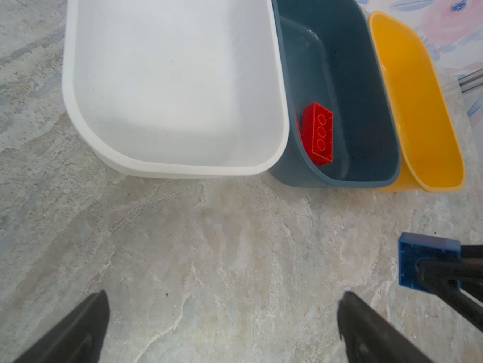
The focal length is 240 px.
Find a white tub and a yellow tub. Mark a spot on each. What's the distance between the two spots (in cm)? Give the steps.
White tub: at (174, 80), depth ≈ 23.9 cm
Yellow tub: at (432, 171), depth ≈ 38.0 cm
Difference across the image ≈ 38.4 cm
Depth difference = 38.0 - 23.9 = 14.1 cm
Straight-line distance = sqrt(difference across the image^2 + depth difference^2) = sqrt(38.4^2 + 14.1^2) = 40.9 cm
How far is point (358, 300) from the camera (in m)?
0.09
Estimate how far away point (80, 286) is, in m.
0.17
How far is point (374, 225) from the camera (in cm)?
33.2
